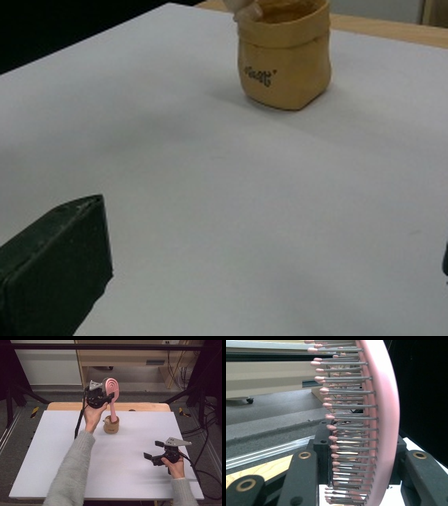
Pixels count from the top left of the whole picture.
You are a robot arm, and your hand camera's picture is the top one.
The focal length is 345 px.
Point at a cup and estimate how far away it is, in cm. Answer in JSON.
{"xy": [284, 48], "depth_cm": 26.4}
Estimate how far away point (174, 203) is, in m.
0.244
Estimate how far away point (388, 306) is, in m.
0.164
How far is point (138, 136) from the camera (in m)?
0.319
